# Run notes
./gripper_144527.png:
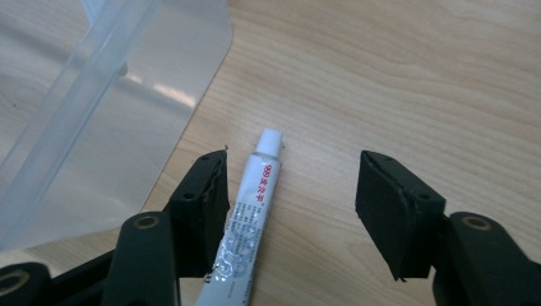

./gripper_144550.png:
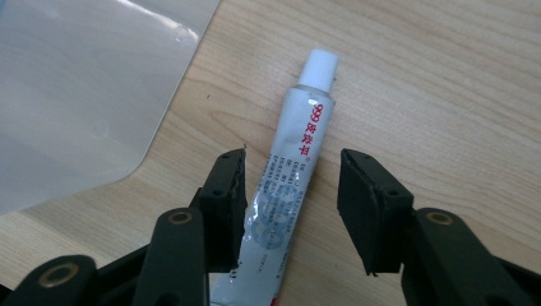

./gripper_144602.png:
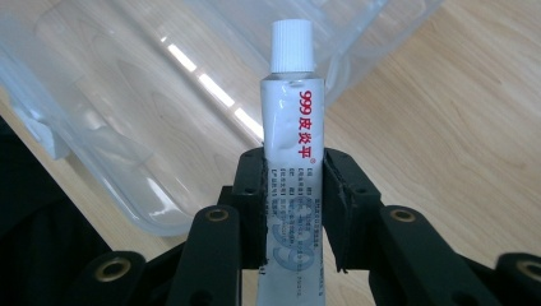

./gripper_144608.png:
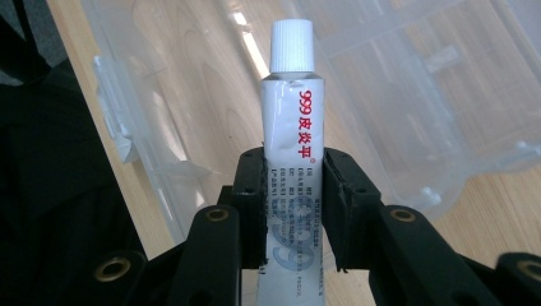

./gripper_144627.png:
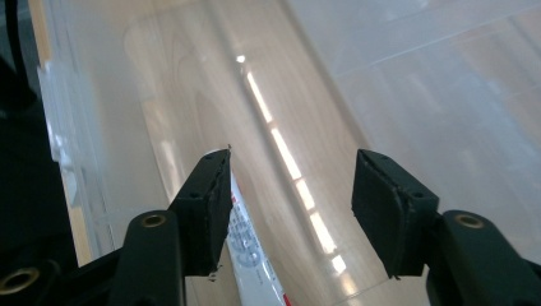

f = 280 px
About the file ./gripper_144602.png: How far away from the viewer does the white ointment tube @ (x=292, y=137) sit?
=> The camera's distance to the white ointment tube @ (x=292, y=137) comes out to 9.3cm.
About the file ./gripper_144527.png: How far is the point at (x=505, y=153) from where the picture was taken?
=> The point at (x=505, y=153) appears at a camera distance of 17.8cm.
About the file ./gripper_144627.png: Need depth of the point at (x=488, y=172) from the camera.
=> In camera coordinates, the point at (x=488, y=172) has a depth of 22.7cm.
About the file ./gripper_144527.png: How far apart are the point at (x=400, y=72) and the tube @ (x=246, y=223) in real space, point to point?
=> The distance of the point at (x=400, y=72) from the tube @ (x=246, y=223) is about 14.4cm.
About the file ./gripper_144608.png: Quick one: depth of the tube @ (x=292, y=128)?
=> The distance from the camera to the tube @ (x=292, y=128) is 9.3cm.
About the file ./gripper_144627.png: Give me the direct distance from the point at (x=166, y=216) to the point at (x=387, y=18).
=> The point at (x=166, y=216) and the point at (x=387, y=18) are 29.6cm apart.
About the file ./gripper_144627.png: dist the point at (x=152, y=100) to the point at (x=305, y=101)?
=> The distance separating the point at (x=152, y=100) and the point at (x=305, y=101) is roughly 13.5cm.
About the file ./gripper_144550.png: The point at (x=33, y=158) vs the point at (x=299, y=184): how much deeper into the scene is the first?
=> From the camera, the point at (x=33, y=158) is more distant than the point at (x=299, y=184) by 2.4cm.
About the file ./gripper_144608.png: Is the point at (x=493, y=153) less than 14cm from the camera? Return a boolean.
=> false
